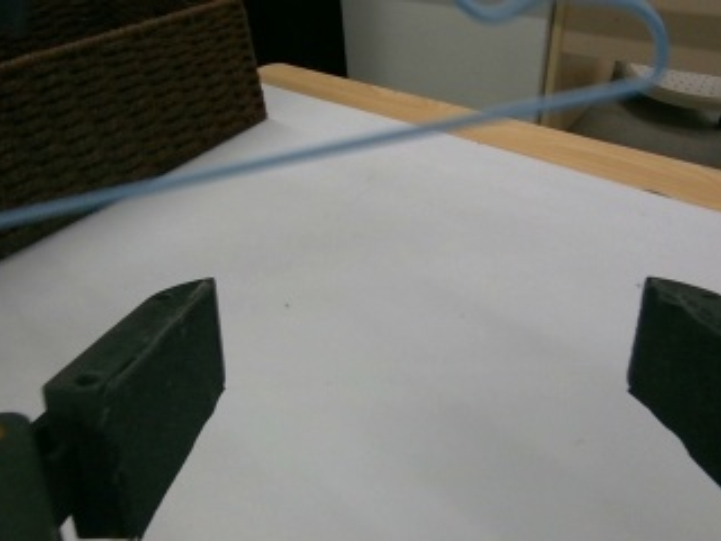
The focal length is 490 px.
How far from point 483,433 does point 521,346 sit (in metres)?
0.06

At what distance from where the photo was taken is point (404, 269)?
32.7 cm

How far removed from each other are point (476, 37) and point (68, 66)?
1326 mm

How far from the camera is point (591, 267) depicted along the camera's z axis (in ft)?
1.01

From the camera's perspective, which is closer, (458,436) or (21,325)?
(458,436)

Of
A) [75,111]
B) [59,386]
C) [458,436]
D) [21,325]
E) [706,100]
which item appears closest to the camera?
[59,386]

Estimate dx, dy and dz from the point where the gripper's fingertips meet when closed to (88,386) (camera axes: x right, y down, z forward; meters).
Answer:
(-0.048, 0.008, -0.049)

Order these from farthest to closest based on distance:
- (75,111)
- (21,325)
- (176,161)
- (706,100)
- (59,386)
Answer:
(706,100) → (176,161) → (75,111) → (21,325) → (59,386)

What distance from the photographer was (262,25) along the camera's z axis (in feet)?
4.49

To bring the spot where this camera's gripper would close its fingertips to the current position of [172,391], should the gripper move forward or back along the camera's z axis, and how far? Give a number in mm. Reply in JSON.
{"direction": "back", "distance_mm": 35}

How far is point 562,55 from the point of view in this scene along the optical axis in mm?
1353

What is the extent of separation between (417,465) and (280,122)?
0.39 m

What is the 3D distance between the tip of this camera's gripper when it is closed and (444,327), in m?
0.18

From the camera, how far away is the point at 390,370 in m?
0.27

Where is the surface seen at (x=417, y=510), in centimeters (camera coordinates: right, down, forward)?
(2.5, 10.4, 21.2)

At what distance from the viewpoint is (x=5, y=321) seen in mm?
334

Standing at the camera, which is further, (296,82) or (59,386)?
(296,82)

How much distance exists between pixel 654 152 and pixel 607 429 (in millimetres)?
1534

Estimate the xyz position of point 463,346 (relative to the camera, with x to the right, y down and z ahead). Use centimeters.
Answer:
(5.8, 4.3, 27.4)

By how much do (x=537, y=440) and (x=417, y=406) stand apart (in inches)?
2.34

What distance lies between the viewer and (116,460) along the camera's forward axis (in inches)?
2.51

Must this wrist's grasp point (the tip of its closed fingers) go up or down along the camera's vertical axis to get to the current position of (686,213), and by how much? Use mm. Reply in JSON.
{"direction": "up", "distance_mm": 47}

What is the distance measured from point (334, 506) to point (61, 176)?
333mm

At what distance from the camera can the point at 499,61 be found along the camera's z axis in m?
1.44

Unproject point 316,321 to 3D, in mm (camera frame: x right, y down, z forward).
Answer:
(-26, 31, 302)

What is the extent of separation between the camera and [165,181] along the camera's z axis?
1.419 feet

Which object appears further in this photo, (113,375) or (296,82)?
(296,82)
